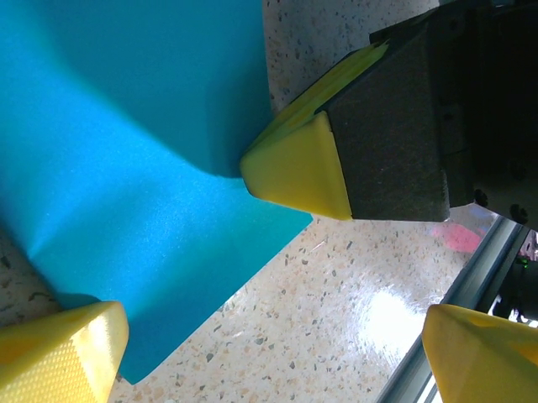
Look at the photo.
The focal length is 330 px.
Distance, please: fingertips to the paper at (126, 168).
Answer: approximately 6.1 cm
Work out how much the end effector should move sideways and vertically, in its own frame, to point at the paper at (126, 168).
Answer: 4.3 cm left / 3.8 cm up
